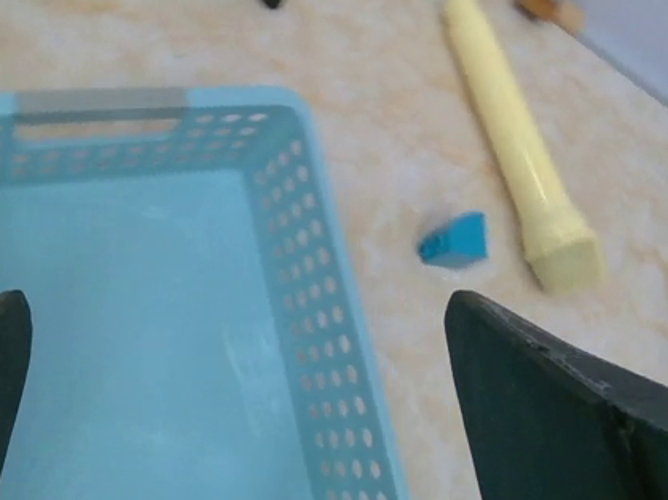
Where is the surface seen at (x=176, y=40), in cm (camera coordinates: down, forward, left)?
(-13.5, 42.9, 10.2)

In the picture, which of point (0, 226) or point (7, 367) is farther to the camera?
point (0, 226)

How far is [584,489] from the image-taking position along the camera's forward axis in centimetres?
9.4

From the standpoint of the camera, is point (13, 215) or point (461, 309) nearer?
point (461, 309)

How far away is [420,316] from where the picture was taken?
459 mm

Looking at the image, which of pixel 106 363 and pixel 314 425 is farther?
pixel 314 425

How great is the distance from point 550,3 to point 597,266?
0.252 meters

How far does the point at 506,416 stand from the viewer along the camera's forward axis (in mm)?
120

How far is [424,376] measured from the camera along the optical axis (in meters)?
0.448

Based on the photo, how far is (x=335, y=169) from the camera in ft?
1.506

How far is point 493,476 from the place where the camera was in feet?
0.415

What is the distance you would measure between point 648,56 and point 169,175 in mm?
465

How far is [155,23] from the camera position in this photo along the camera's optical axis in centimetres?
42.6

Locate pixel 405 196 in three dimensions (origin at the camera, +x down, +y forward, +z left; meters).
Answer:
(-0.037, 0.480, -0.048)

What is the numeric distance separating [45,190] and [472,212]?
0.872ft

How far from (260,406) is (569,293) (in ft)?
0.843

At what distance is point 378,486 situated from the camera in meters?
0.337
